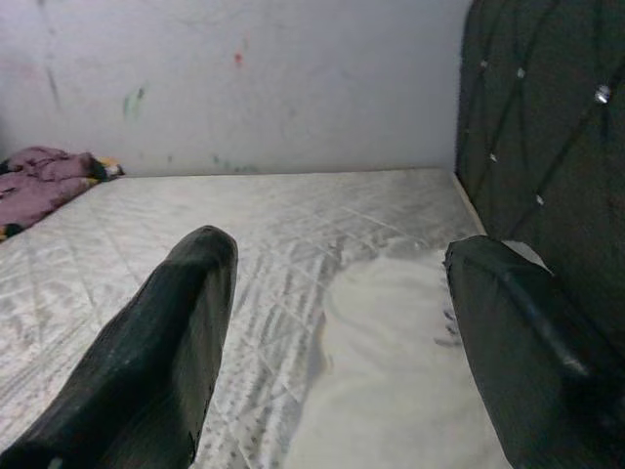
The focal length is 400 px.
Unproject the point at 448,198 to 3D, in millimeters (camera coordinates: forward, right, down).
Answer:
(1116, 385, -89)

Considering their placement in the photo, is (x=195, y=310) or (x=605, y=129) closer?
(x=195, y=310)

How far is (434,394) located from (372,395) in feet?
0.186

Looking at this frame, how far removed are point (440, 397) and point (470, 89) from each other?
3.127 feet

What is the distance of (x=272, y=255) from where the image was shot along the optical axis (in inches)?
36.51

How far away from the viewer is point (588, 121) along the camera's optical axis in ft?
1.558

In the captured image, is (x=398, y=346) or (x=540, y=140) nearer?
(x=398, y=346)

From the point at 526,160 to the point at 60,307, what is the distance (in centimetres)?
92.1

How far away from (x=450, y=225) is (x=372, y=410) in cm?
70.2

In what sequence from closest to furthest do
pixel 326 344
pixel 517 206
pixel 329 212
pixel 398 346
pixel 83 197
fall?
pixel 398 346 → pixel 326 344 → pixel 517 206 → pixel 329 212 → pixel 83 197

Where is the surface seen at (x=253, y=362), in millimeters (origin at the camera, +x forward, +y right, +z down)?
(630, -90, 208)

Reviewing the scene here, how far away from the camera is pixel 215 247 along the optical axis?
88 millimetres

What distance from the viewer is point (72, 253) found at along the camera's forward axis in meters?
1.027

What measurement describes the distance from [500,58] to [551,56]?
0.255 m

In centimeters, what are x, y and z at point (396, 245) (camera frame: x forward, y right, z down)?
(61.5, 13.2, 2.3)

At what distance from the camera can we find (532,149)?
2.114ft

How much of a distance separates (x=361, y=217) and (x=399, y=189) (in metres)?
0.220

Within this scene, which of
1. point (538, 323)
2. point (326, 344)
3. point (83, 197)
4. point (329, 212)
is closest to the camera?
point (538, 323)

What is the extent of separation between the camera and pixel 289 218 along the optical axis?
43.34 inches

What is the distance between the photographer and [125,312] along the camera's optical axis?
0.066 m

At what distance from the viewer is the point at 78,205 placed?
1.359m

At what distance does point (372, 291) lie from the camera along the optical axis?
53.4 cm

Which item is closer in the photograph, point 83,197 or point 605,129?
point 605,129
